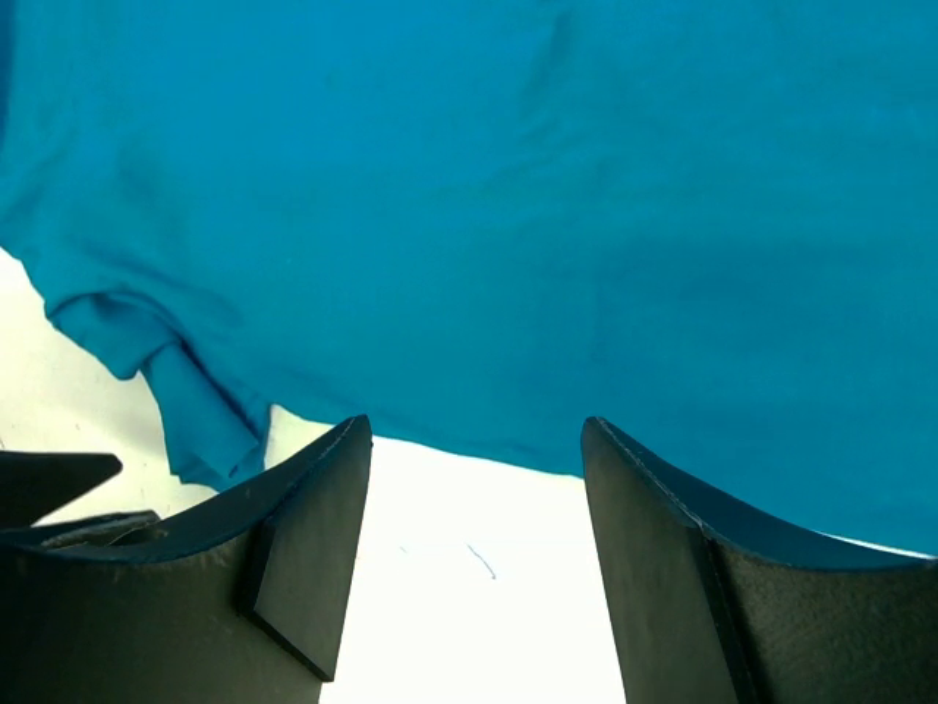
| fingertip-to-teal cloth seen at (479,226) distance (inches) | 4.9 |
